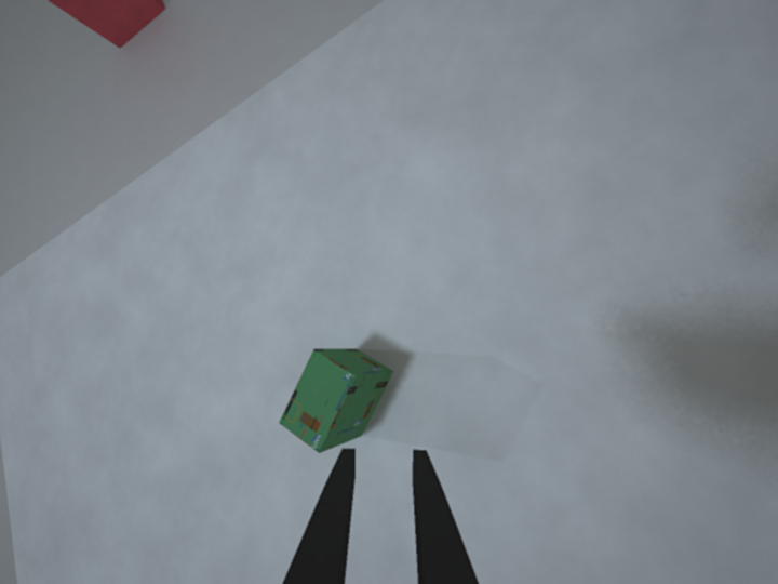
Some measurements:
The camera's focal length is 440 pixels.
The box near (335, 397) closer than 3in to the fingertips?
=> no
whats the distance to the spot at pixel (505, 516) from the gripper fingers
Give it in inches.
=> 9.7in
Along the approach vector, what's the offset from the TCP to the spot at pixel (179, 306)? Give it in inches.
=> 13.3in
In this picture, how far from the camera is the spot at pixel (359, 435)? Give it in inches.
=> 14.2in
